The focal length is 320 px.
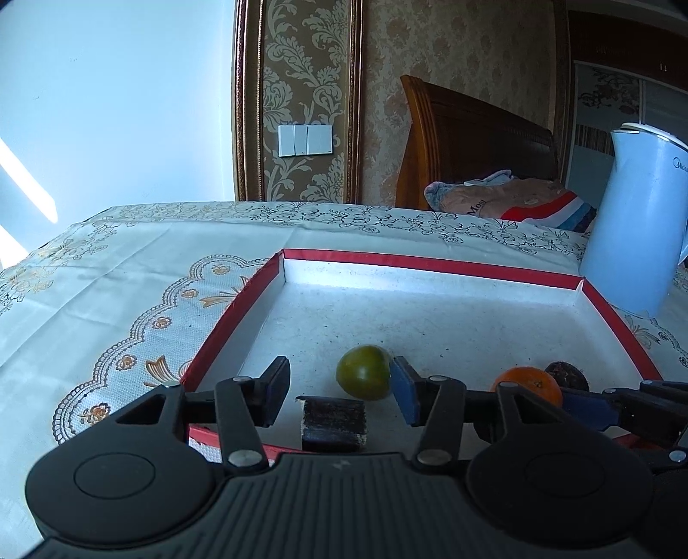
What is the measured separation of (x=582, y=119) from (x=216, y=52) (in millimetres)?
3569

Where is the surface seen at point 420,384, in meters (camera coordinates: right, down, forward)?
(0.027, 0.034, 0.106)

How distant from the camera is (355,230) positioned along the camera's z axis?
0.446 meters

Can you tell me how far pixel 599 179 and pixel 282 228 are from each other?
3.589 metres

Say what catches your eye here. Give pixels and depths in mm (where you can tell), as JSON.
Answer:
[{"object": "green fruit", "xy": [363, 372], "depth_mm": 177}, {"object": "floral tablecloth", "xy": [129, 279], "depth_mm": 306}, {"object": "white electric kettle", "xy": [636, 219]}, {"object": "red-rimmed tray", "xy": [430, 262], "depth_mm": 286}, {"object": "dark block", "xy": [333, 423], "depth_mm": 137}]

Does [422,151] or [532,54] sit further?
[532,54]

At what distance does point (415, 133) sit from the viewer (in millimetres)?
1055

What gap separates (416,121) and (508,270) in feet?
3.131

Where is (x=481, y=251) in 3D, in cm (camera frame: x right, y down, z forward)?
(18.8, -4.6, 40.3)

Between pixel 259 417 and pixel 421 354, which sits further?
pixel 421 354

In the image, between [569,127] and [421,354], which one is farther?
[569,127]

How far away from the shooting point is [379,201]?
1181 millimetres

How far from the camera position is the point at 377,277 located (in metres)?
0.294

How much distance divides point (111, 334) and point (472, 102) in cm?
156.3

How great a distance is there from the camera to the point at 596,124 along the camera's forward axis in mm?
2239

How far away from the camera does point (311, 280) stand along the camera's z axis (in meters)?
0.300

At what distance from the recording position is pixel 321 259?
292mm

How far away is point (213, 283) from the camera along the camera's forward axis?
30.9 centimetres
